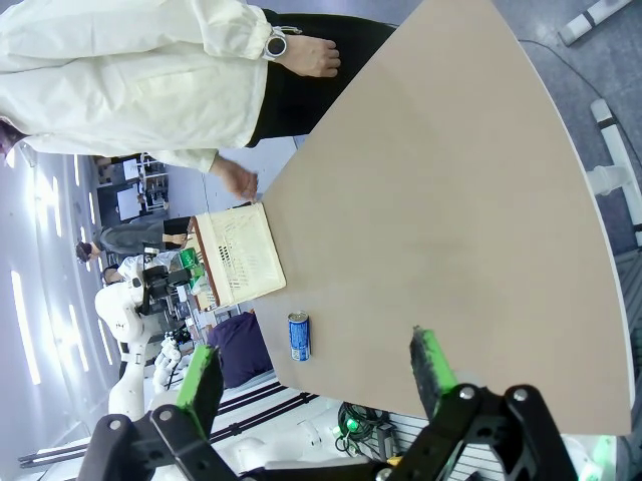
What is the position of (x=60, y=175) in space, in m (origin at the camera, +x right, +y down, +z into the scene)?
(-4.594, -1.290, 5.141)

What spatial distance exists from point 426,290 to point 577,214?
0.890ft

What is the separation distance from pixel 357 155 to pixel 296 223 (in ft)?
1.003

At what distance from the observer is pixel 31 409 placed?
7.577ft

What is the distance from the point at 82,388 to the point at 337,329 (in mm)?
4710

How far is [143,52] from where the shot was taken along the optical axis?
578 millimetres

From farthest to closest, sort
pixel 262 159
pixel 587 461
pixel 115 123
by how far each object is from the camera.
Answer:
pixel 262 159 > pixel 115 123 > pixel 587 461

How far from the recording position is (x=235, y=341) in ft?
7.684

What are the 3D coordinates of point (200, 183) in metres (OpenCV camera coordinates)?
(-2.069, -1.119, 5.936)

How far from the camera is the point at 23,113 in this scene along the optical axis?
1.692 ft

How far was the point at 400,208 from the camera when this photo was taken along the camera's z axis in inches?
21.79

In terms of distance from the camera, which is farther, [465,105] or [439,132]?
[439,132]

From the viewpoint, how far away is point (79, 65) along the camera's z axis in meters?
0.519

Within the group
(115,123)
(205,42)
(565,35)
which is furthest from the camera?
(565,35)

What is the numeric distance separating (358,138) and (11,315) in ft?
12.247

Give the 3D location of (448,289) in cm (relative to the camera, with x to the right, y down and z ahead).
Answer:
(18.8, 5.9, 50.0)

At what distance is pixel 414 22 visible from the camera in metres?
0.428

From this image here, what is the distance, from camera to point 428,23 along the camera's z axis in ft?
1.337

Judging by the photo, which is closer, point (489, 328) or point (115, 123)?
point (489, 328)

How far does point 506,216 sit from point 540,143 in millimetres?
100

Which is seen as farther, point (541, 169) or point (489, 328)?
point (489, 328)

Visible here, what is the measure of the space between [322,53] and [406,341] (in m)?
0.582

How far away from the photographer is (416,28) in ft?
1.406
